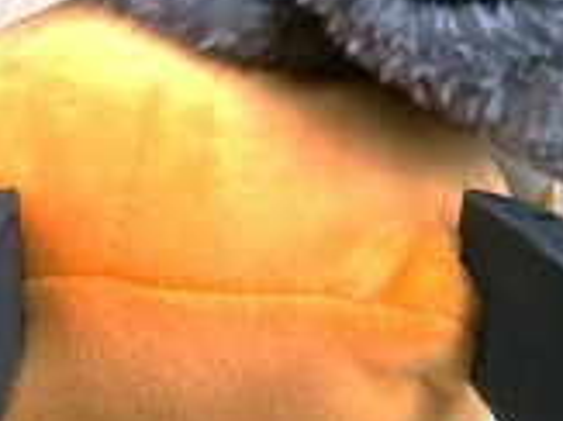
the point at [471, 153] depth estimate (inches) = 4.8
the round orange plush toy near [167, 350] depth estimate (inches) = 3.5
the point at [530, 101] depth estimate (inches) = 4.4
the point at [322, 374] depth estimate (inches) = 3.6
